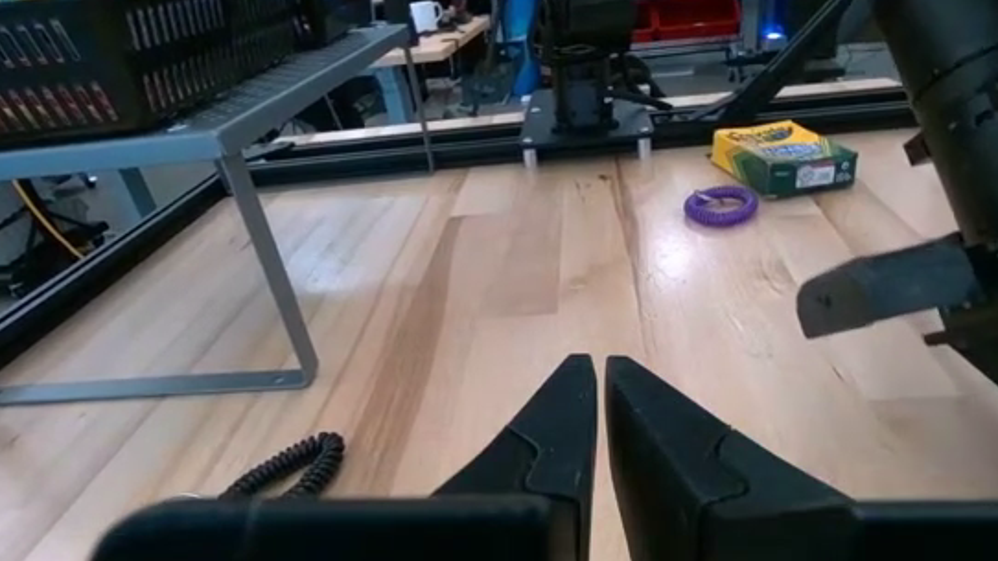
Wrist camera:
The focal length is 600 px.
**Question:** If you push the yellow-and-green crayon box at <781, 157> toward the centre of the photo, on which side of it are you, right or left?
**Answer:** right

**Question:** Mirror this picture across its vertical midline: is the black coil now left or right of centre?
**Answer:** right

